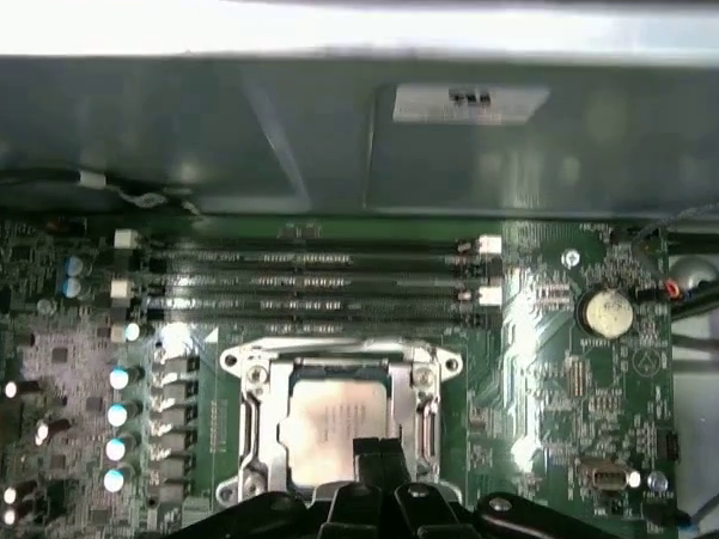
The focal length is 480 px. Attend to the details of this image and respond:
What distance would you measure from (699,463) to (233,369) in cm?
21.3

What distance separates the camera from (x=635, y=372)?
20.5 cm

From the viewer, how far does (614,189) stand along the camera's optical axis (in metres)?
0.165

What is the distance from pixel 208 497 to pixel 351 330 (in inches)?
3.63

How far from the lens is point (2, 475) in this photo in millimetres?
195

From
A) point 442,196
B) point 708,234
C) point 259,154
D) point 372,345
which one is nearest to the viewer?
point 259,154

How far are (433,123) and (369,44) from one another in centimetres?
5.4

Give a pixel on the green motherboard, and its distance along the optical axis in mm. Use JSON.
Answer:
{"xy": [568, 375], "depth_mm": 204}

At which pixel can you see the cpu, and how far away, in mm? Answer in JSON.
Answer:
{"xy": [323, 432], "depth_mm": 192}

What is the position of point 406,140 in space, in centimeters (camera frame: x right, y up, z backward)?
(1.2, 3.3, -12.1)

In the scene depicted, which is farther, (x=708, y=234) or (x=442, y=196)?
(x=708, y=234)

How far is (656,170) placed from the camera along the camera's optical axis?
0.469 feet

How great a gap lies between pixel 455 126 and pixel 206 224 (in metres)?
0.131

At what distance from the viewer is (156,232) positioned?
0.204 meters

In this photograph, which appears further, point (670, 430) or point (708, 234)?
point (708, 234)

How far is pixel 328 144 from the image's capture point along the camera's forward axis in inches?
4.85

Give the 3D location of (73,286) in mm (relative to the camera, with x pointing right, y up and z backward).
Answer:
(-120, -7, -195)

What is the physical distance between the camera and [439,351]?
203 millimetres

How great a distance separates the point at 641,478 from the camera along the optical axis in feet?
0.659
